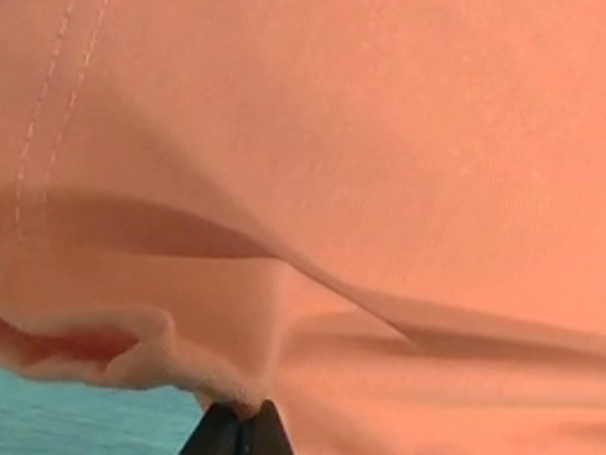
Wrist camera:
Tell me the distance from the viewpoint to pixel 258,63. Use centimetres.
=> 18.1
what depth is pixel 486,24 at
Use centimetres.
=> 19.4
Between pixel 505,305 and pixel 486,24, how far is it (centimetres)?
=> 7.8
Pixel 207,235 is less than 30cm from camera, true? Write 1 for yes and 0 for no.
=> 1
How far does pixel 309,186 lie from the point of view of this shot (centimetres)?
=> 20.0
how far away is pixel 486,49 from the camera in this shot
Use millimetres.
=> 198
